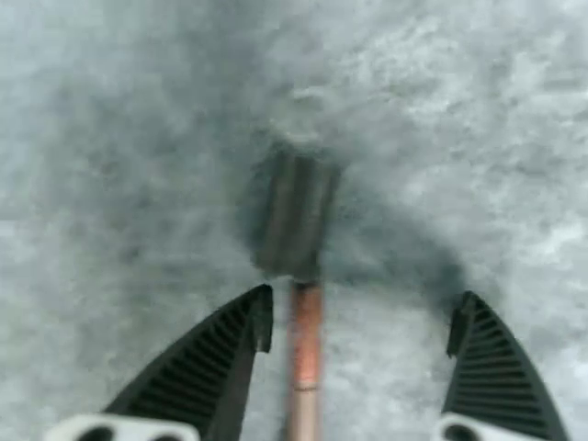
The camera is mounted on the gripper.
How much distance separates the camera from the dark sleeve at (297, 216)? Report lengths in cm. ~12.0 cm
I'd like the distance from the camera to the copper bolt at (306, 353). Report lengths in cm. ~12.3 cm
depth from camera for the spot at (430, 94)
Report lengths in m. ~0.117 m
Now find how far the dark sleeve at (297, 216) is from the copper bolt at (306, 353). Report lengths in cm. ~4.1 cm
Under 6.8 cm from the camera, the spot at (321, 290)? No
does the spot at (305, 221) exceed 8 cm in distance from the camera Yes
